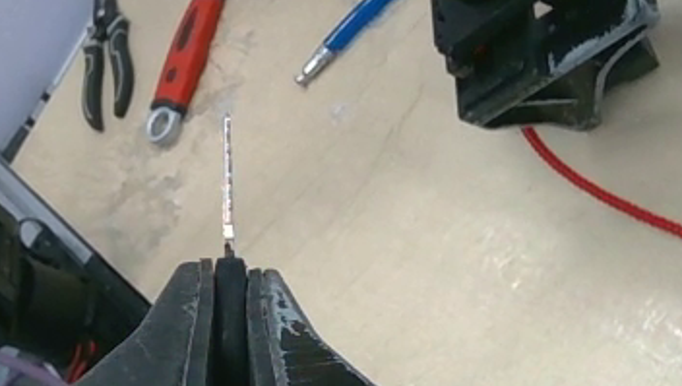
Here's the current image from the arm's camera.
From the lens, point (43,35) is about 82 cm away.
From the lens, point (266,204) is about 56 cm away.
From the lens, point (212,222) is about 59 cm away.
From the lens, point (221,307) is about 12 cm away.
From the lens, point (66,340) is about 58 cm away.
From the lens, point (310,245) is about 53 cm away.
